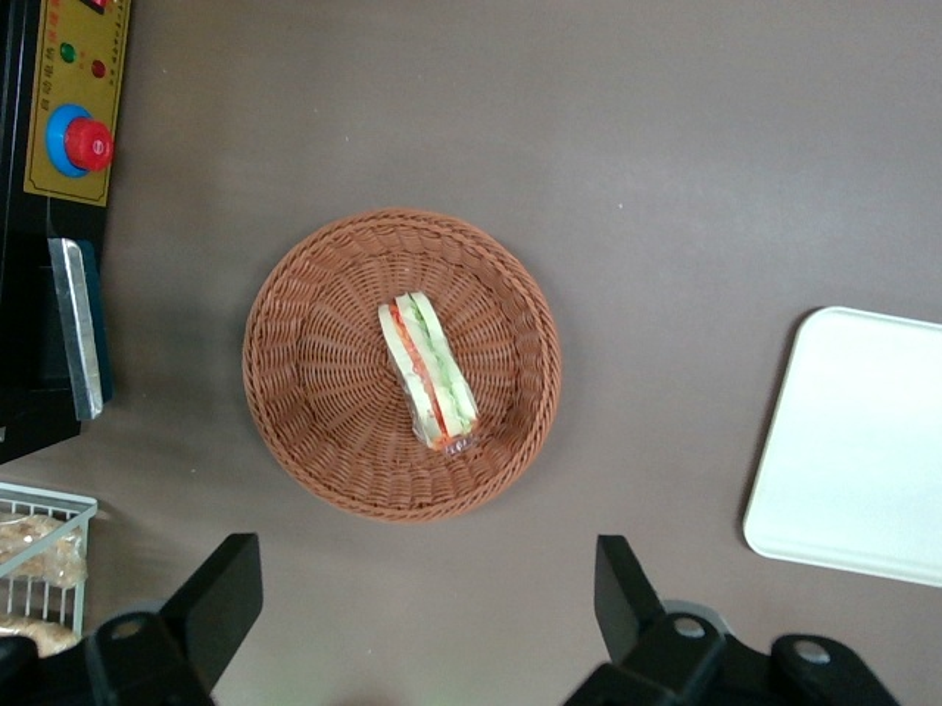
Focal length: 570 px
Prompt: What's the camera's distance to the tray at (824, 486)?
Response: Somewhere near 582 millimetres.

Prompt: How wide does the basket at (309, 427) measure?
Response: My estimate is 292 millimetres.

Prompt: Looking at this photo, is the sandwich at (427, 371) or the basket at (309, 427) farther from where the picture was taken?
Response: The basket, it's more distant.

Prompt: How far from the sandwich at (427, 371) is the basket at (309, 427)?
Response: About 162 millimetres apart.

